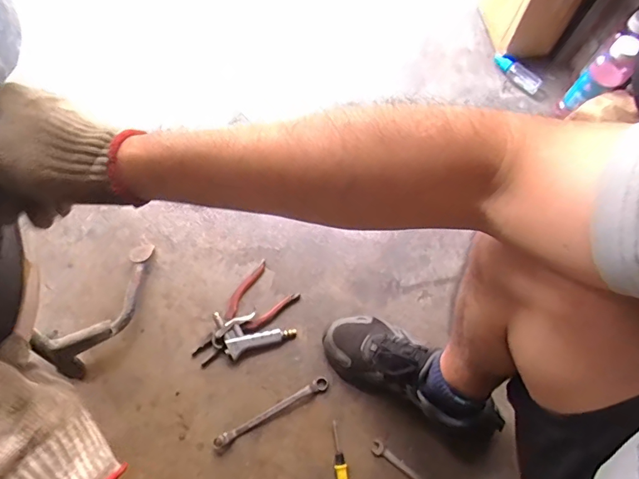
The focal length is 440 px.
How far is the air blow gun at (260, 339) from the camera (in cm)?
72.6
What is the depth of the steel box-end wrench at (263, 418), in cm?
70.0
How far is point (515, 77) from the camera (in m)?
1.00
